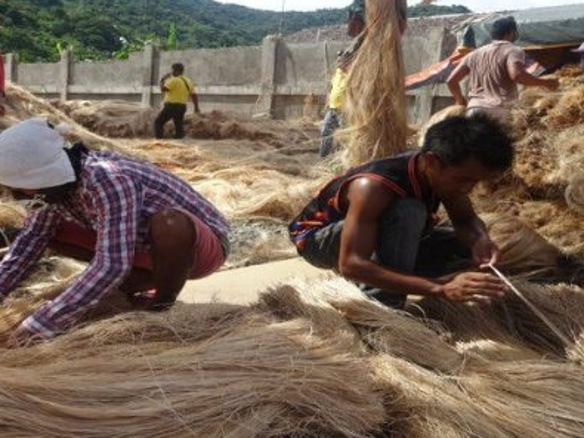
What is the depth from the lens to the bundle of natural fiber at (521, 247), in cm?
316.8
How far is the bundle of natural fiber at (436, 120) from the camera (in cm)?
493.4
